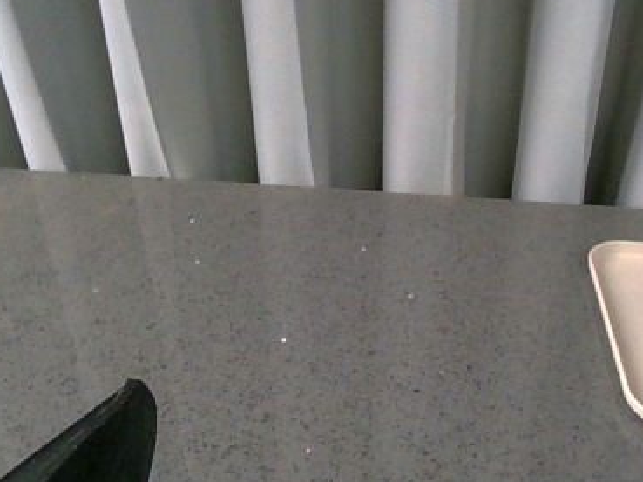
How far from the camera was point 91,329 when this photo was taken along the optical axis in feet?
1.680

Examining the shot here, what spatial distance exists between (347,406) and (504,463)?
0.101 meters

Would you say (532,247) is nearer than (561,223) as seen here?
Yes

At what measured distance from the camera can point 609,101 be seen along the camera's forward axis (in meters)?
0.649

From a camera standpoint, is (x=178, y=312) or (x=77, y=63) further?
(x=77, y=63)

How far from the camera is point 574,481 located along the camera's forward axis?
37.4 cm

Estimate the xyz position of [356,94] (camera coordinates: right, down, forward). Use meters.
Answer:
(0.035, -0.143, 0.685)

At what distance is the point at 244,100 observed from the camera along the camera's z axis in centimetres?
70.6

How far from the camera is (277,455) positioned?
1.308 ft

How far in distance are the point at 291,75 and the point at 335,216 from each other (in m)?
0.136

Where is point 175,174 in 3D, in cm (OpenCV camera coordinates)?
(-14.9, -6.8, 73.0)

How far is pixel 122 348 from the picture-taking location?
0.492 m

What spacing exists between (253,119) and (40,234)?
229 millimetres

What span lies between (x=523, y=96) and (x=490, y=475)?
1.264 ft

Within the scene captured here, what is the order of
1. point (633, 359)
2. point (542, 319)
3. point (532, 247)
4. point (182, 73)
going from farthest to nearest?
point (182, 73) > point (532, 247) > point (542, 319) > point (633, 359)

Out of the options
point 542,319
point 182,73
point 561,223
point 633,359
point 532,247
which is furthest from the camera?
point 182,73

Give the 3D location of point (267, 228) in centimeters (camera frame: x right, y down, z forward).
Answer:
(-4.9, -1.1, 64.4)

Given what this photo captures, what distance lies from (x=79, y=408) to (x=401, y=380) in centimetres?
20.4

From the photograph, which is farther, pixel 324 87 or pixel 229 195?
pixel 229 195

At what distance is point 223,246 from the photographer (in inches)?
24.25

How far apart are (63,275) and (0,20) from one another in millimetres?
258

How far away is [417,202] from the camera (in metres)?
0.687

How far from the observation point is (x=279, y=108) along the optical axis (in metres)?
0.670
